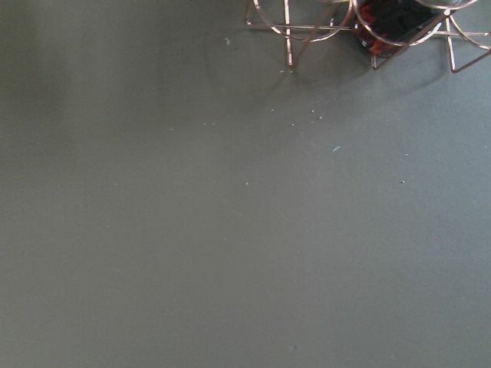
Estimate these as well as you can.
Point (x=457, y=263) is 0 millimeters above the work surface.
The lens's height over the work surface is 344 millimeters.
